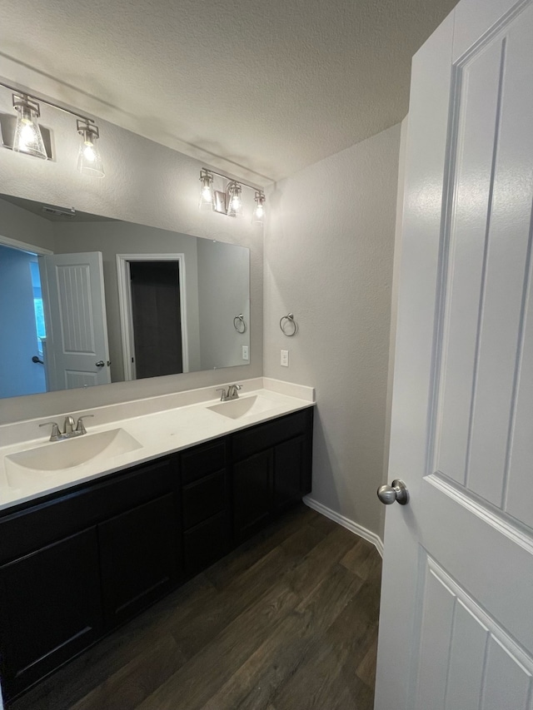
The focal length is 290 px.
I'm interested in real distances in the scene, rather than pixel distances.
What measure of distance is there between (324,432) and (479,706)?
148 cm

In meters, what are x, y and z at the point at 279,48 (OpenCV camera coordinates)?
(0.05, -1.19, 1.13)

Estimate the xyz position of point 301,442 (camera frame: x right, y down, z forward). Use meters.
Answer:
(0.24, 0.61, 2.03)

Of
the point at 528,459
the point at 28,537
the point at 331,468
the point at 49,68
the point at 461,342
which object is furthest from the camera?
the point at 331,468

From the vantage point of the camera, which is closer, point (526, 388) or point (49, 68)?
point (526, 388)

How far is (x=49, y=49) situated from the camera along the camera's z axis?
113 centimetres

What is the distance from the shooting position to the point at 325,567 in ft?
5.45

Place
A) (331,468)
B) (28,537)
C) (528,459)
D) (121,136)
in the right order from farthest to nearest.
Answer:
(331,468) → (121,136) → (28,537) → (528,459)

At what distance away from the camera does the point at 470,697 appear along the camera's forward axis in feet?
1.96

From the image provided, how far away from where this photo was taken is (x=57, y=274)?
1431 millimetres

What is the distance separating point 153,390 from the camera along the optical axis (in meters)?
1.81

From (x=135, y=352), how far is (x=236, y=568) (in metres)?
1.37

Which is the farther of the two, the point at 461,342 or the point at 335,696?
the point at 335,696

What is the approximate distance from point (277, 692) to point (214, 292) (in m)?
2.02

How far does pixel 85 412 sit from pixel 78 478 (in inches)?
21.5

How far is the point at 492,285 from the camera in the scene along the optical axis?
529mm

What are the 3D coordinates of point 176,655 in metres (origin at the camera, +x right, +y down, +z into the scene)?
(-0.38, 1.26, 1.23)

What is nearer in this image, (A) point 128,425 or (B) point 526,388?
(B) point 526,388

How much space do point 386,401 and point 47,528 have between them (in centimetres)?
166

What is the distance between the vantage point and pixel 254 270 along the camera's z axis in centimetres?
227

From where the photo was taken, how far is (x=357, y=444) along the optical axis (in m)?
1.87

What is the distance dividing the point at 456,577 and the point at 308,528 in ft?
4.98

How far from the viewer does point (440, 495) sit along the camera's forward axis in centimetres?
66
